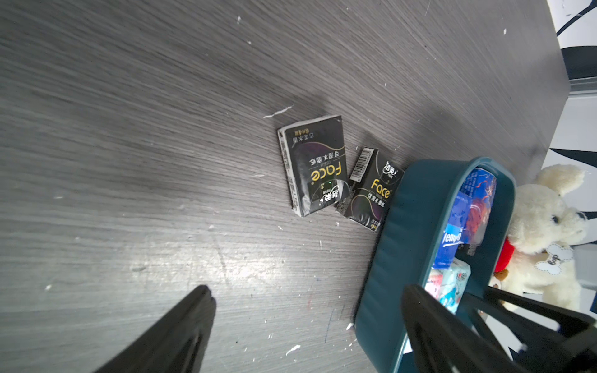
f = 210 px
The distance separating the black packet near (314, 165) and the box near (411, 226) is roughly 11.8 centimetres.
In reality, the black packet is 4.7 centimetres wide.
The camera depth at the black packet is 15.0 centimetres.
